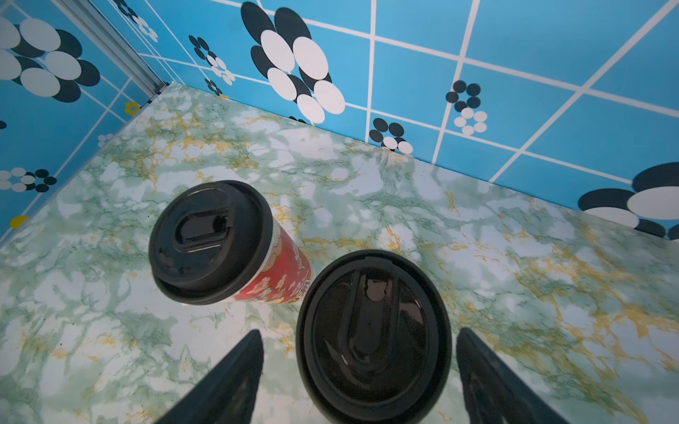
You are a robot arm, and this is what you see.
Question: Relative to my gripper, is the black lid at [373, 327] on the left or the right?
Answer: Right.

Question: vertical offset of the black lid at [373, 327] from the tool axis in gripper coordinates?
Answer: Down by 0.024 m.

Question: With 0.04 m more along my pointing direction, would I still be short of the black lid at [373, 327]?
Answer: No.

